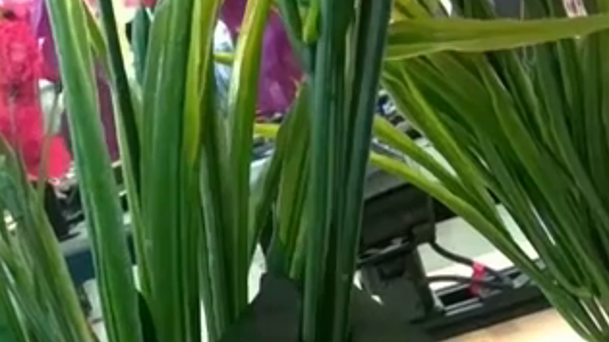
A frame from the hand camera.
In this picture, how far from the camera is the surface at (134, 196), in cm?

10.9

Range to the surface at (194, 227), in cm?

11.0

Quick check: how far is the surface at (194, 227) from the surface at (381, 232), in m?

0.437

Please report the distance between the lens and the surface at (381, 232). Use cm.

53.7

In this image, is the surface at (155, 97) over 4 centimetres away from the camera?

Yes.

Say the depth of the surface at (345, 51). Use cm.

8.2

